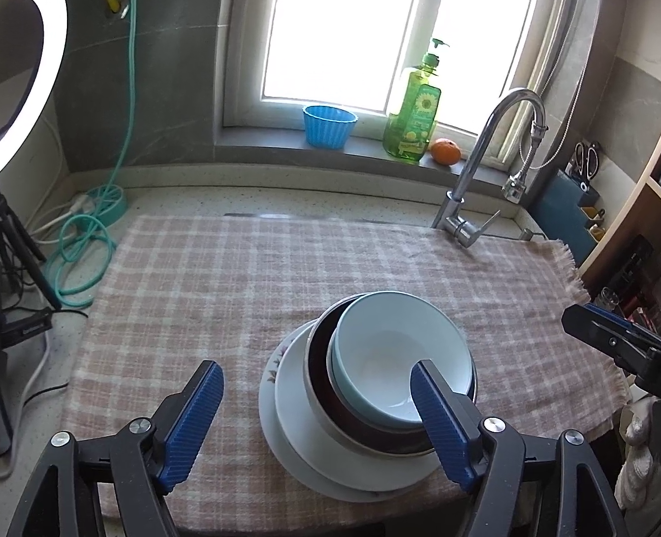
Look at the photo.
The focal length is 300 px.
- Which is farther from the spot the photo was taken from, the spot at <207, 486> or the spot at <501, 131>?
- The spot at <501, 131>
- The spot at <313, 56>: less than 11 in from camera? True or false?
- False
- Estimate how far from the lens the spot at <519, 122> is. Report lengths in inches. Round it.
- ~26 in
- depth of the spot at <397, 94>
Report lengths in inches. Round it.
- ~22 in
